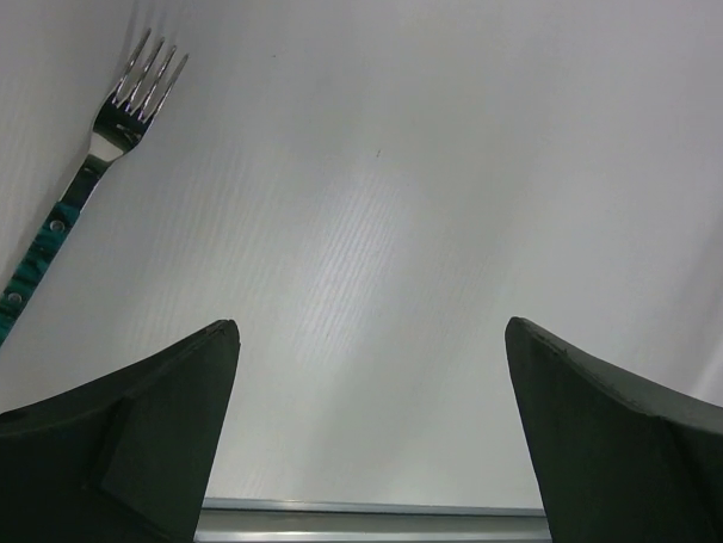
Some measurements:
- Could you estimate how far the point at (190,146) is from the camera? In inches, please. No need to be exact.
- The depth of the point at (190,146) is 10 inches.
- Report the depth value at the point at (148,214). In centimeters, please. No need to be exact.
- In this image, the depth of the point at (148,214) is roughly 27 centimeters.
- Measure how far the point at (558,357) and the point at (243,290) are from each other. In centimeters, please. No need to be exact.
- The real-world distance between the point at (558,357) and the point at (243,290) is approximately 23 centimeters.
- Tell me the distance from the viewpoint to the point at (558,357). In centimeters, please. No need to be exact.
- In camera coordinates, the point at (558,357) has a depth of 11 centimeters.
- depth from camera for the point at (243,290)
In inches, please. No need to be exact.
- The point at (243,290) lies at roughly 12 inches from the camera.
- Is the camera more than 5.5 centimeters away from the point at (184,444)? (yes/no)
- Yes
